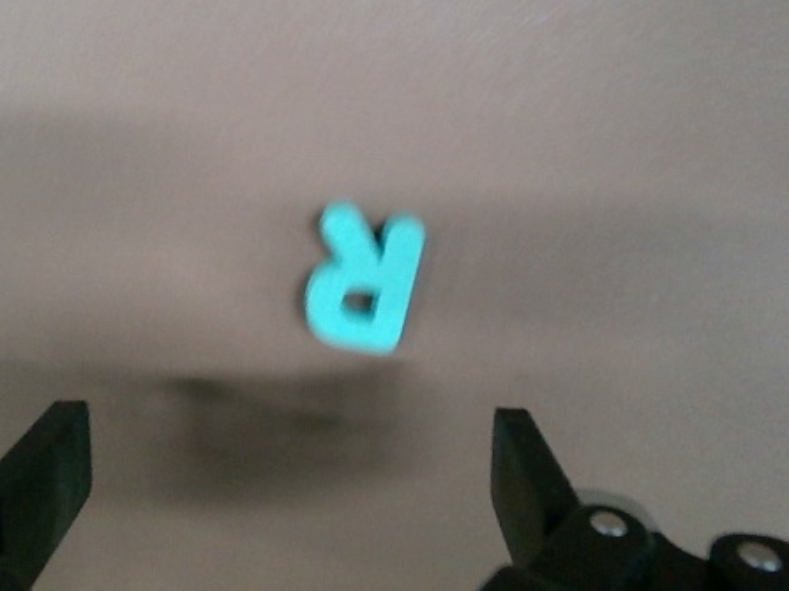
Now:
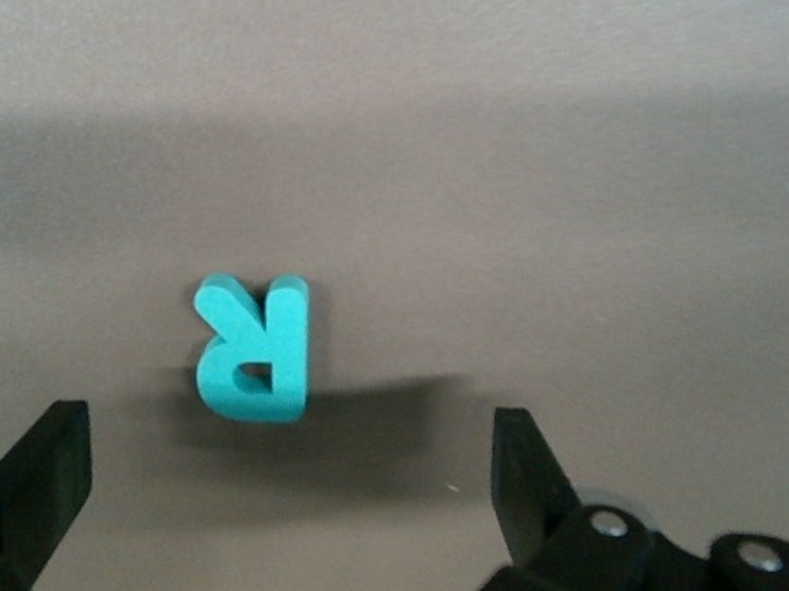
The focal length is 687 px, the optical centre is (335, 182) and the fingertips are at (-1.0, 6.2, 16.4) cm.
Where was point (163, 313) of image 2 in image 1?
[286, 232]
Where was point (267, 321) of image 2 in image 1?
[384, 254]
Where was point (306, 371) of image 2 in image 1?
[407, 305]
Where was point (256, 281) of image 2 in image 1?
[378, 214]
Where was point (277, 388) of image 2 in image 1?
[378, 318]
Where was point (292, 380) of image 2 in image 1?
[393, 312]
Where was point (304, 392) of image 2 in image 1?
[401, 325]
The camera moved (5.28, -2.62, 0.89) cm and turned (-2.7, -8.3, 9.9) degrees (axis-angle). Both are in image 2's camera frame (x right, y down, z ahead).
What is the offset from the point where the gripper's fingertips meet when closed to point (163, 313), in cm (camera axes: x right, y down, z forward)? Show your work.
In image 1: (286, 232)
Lens distortion: small
With the camera's turn undone = (286, 232) rotated by (2.7, 8.3, -9.9) degrees = (392, 199)
Parallax in x = 392 - 163 = 229 px
Pixels from centre = 392 - 335 = 57 px
Depth = (focal length * move right - pixels from centre * move ahead) / parallax = (687 * 5.28 - 57 * 0.89) / 229 = (3627.36 - 50.73) / 229 = 3576.63 / 229 = 15.6 cm
Right of the camera = (x - centre x) * depth / focal length = (163 - 335) * 15.6 / 687 = -3.9 cm
Down from the camera = (y - centre y) * depth / focal length = (313 - 182) * 15.6 / 687 = 3.0 cm
From the fingertips = (right, down, depth) - fingertips = (-3.9, 3.0, 15.6) - (-1.0, 6.2, 16.4) = (-2.9, -3.2, -0.8) cm
Is that point where the fingertips would close? no
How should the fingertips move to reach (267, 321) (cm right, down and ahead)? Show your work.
In image 1: (384, 254)
Lens distortion: small
With the camera's turn undone = (384, 254) rotated by (2.7, 8.3, -9.9) degrees = (494, 204)
Parallax in x = 494 - 267 = 227 px
Pixels from centre = 494 - 335 = 159 px
Depth = (focal length * move right - pixels from centre * move ahead) / parallax = (687 * 5.28 - 159 * 0.89) / 227 = (3627.36 - 141.51) / 227 = 3485.85 / 227 = 15.4 cm
Right of the camera = (x - centre x) * depth / focal length = (267 - 335) * 15.4 / 687 = -1.5 cm
Down from the camera = (y - centre y) * depth / focal length = (321 - 182) * 15.4 / 687 = 3.1 cm
From the fingertips = (right, down, depth) - fingertips = (-1.5, 3.1, 15.4) - (-1.0, 6.2, 16.4) = (-0.5, -3.1, -1.0) cm
Is that point where the fingertips would close? no
